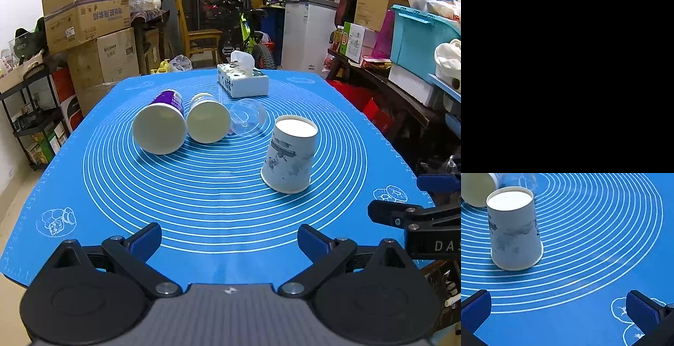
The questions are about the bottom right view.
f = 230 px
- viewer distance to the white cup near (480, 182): 0.326 m
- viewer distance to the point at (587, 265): 0.272 m
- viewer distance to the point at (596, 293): 0.245 m
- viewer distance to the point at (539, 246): 0.266 m
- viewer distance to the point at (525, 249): 0.251 m
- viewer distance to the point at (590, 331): 0.214 m
